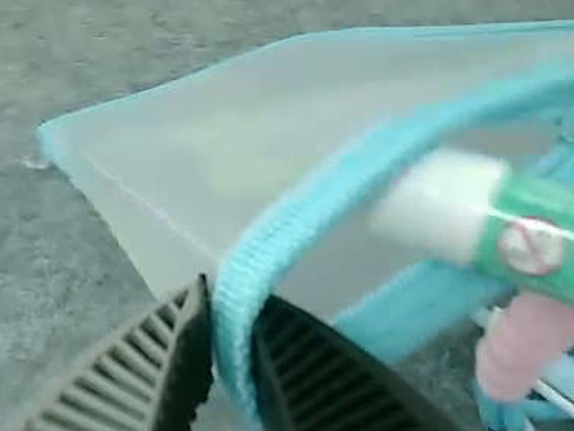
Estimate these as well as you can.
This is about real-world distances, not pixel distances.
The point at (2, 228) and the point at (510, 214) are 22.4 centimeters apart.
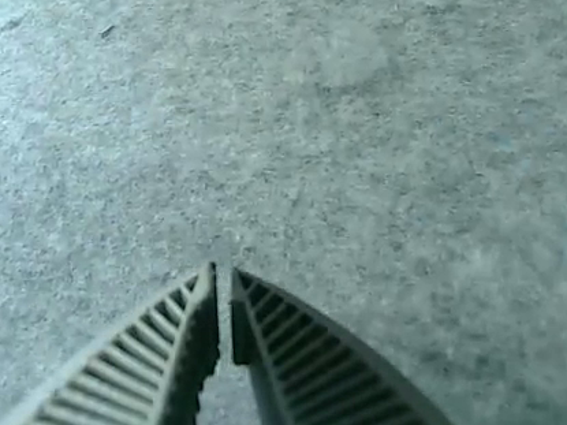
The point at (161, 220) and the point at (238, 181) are 3.5 centimeters apart.
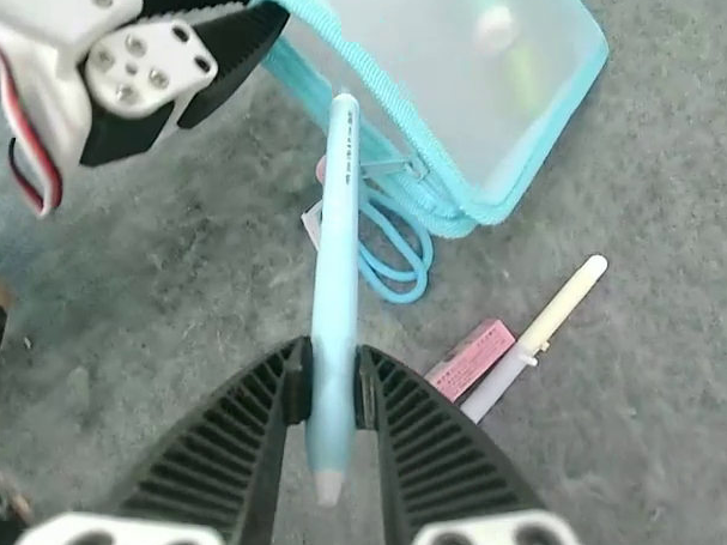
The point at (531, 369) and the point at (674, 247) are 11.5 centimeters apart.
